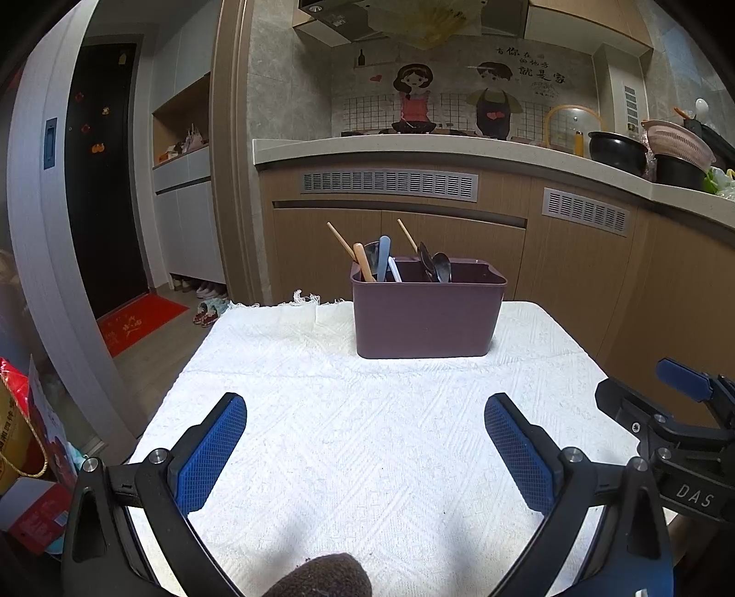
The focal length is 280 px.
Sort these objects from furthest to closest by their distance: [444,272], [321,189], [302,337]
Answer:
[321,189] > [302,337] > [444,272]

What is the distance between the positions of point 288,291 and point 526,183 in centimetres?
97.7

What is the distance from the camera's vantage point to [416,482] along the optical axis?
8.07 inches

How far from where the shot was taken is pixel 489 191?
2.261 ft

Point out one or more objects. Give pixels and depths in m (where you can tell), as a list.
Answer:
- wooden kitchen counter [460,156]: 0.677 m
- pink colander [675,143]
- purple plastic bin [427,317]: 0.327 m
- dark door [106,184]
- white cloth [368,450]: 0.237 m

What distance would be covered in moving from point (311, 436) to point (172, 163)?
1.973m

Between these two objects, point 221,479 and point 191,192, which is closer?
point 221,479

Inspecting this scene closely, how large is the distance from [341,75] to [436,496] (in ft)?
5.698

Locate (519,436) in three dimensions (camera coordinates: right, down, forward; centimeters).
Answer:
(5.0, 4.1, 7.7)

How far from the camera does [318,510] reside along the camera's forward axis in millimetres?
182

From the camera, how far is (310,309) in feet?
1.537

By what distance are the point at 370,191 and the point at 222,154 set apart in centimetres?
58.9

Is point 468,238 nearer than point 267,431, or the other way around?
point 267,431

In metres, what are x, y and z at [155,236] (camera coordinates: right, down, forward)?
(-1.645, -0.595, 1.702)

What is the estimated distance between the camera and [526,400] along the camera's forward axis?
0.912 feet

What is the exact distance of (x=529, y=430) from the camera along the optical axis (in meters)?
0.077

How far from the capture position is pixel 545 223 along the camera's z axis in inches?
25.82

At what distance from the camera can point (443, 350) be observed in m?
0.350
